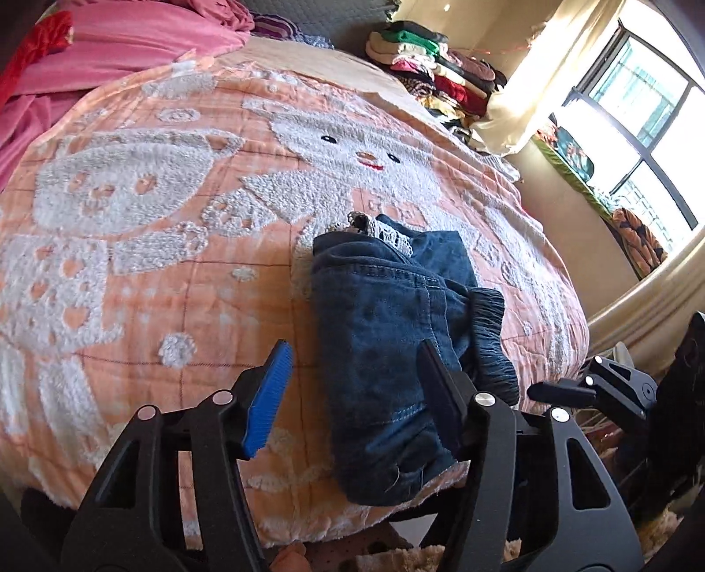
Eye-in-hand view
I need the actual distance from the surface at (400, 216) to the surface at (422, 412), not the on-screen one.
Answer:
23.7 cm
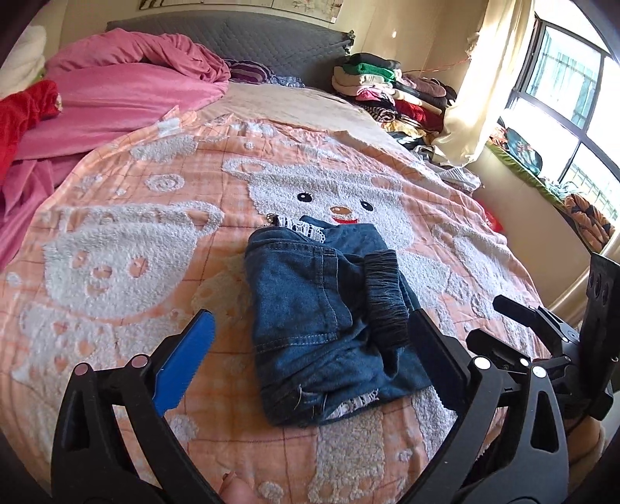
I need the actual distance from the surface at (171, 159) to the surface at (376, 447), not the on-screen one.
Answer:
53.6 cm
